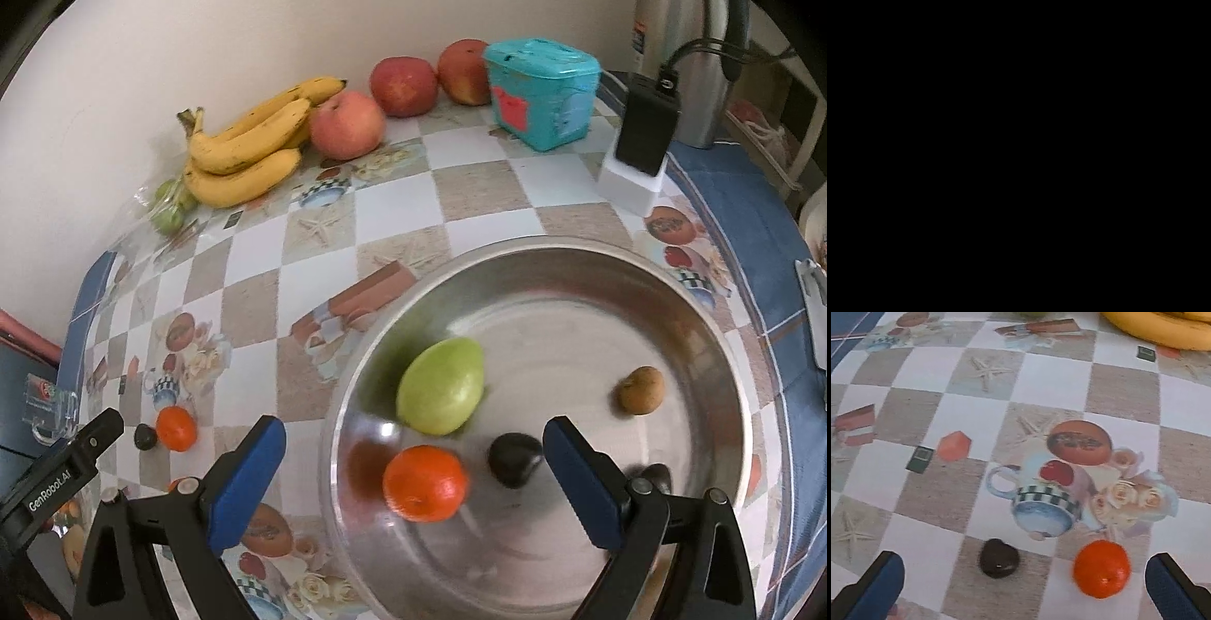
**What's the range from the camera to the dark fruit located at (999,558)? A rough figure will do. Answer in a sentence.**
The dark fruit located at (999,558) appears at a camera distance of 7 inches.

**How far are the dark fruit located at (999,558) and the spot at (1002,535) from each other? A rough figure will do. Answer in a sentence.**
In the real scene, the dark fruit located at (999,558) and the spot at (1002,535) are separated by 1 inch, point to point.

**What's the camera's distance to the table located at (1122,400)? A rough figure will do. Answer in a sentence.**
The table located at (1122,400) sits 10 inches from the camera.

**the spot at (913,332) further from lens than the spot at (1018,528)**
yes

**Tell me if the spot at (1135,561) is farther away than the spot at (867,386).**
no

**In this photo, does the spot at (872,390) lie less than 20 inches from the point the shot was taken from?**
yes

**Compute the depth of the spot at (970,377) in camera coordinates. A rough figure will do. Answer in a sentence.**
The spot at (970,377) lies at roughly 11 inches from the camera.

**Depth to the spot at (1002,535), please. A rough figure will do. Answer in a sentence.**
The spot at (1002,535) appears at a camera distance of 8 inches.

